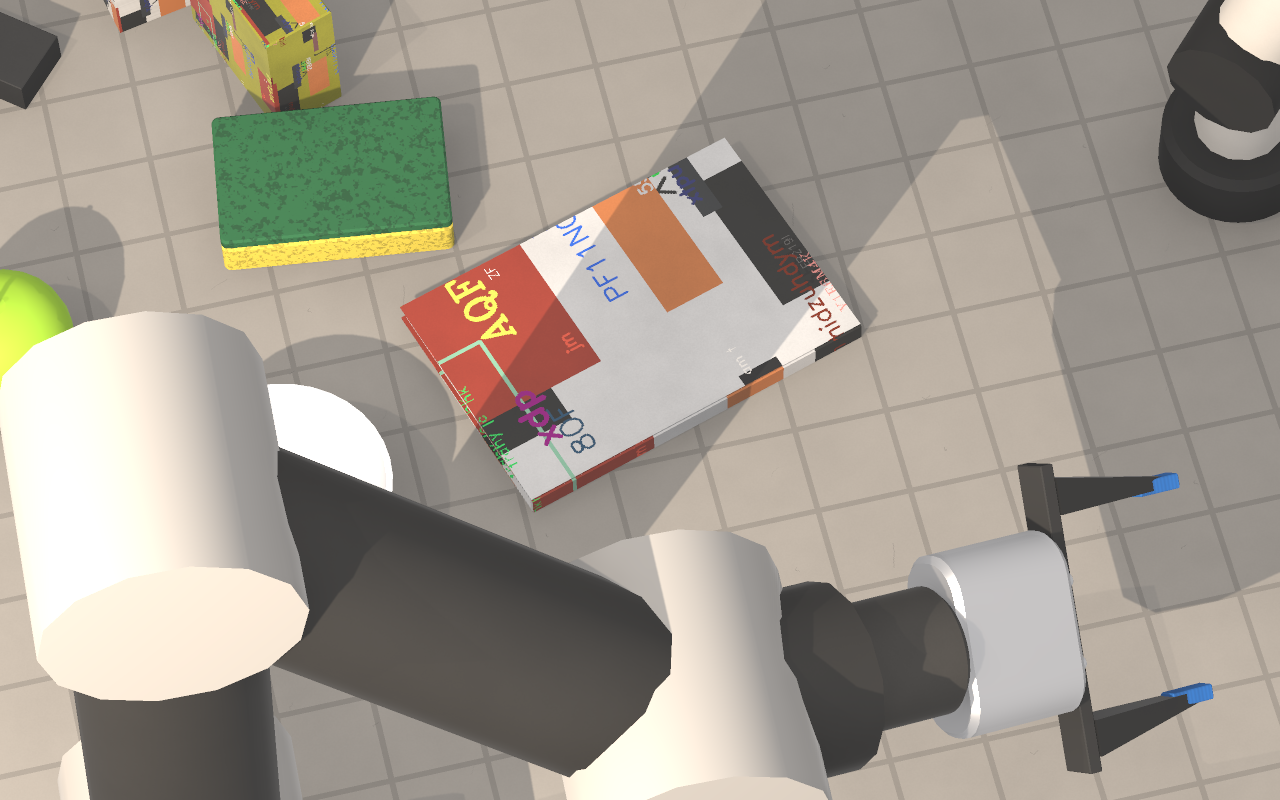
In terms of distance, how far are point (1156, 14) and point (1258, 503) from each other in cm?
27.0

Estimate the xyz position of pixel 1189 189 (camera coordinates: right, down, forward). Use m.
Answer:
(0.256, -0.098, 2.519)

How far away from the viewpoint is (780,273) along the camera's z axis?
251.1cm

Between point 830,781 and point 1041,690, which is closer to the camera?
point 1041,690

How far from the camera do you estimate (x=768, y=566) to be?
2109 millimetres

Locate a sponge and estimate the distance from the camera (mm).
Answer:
(332, 183), 2522 mm

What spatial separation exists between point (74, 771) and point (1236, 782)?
1.698 ft

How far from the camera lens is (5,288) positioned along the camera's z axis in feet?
8.07

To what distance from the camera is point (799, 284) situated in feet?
8.23

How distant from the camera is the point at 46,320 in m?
2.46

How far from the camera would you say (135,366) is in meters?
1.96

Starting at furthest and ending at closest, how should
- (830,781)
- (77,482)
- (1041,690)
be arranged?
(830,781), (1041,690), (77,482)

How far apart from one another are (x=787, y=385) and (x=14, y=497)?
0.59 metres

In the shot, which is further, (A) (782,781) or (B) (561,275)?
(B) (561,275)

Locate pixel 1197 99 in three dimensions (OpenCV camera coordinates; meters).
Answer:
(0.255, -0.137, 2.465)

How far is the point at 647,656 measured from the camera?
205.4cm

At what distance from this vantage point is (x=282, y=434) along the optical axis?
8.095ft

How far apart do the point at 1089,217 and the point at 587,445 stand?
10.51 inches
